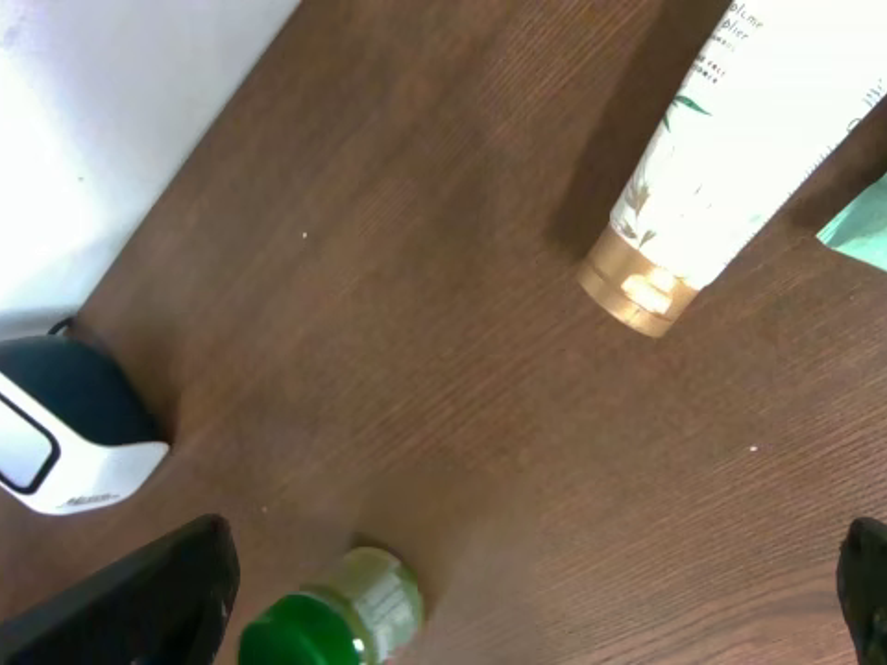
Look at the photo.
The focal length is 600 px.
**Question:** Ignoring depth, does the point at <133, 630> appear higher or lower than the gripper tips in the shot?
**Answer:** lower

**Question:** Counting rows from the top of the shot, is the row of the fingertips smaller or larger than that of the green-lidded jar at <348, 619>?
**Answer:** smaller

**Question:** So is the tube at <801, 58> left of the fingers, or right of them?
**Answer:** right

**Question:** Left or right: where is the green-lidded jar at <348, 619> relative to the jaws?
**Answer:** left

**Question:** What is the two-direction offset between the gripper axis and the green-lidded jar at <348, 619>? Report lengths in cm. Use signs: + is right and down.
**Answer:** -9.6, 19.6

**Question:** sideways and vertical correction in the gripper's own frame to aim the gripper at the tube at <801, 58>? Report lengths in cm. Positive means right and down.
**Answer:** 9.3, -7.1

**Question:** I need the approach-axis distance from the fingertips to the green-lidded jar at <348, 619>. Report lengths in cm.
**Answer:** 14.8

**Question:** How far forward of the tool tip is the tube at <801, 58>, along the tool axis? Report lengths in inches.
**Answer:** 6.2

